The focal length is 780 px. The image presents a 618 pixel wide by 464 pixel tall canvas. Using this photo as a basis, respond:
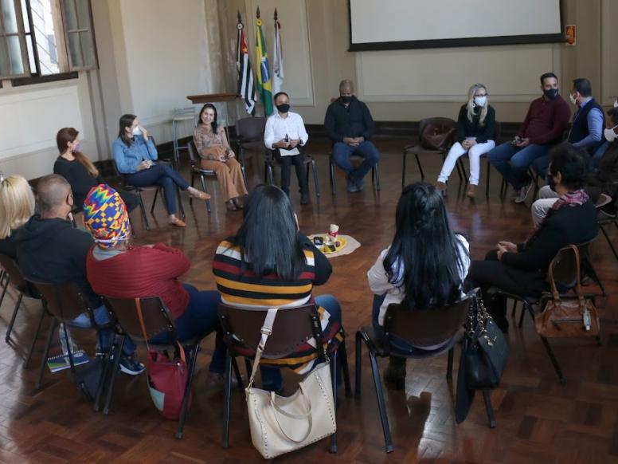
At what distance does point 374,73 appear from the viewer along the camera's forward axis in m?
11.0

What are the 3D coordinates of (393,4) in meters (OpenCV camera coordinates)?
(1.14, -3.06, 10.46)

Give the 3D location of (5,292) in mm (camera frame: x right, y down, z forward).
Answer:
(-2177, 437, 5582)

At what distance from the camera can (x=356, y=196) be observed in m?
7.89

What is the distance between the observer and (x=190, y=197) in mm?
8270

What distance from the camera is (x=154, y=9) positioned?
10.4 metres

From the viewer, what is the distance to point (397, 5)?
1044cm

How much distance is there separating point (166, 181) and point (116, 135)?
2.88m

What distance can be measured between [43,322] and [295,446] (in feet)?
8.52

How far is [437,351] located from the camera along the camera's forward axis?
3.48 meters

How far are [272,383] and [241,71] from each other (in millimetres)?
8041

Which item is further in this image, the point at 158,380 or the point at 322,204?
the point at 322,204

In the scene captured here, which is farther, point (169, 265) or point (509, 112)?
point (509, 112)

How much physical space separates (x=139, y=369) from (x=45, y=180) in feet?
3.79

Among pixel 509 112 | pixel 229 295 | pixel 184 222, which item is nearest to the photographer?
pixel 229 295

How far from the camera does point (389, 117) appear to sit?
11.0 m

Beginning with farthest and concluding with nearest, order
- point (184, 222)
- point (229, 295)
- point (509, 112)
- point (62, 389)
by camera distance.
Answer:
point (509, 112) > point (184, 222) > point (62, 389) > point (229, 295)

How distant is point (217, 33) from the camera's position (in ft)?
37.8

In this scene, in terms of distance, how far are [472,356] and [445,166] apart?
4.49 metres

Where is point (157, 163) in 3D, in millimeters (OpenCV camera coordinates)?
(-1447, -650, 7427)

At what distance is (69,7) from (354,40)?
12.8 feet

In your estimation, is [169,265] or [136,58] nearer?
[169,265]

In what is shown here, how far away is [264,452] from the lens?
323cm
